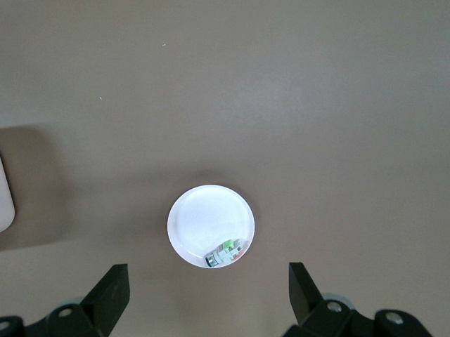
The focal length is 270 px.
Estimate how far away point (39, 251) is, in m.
0.594
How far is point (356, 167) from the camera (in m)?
0.577
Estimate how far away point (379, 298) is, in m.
0.623
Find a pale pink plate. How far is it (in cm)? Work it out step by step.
Position in the image: (204, 217)
Opposite edges: (166, 226), (254, 226)
Size in the image = 254 - 166 = 88 px
Actual size: about 18.6 cm
Depth = focal length * actual size / size in the image = 270 * 18.6 / 88 = 57.1 cm
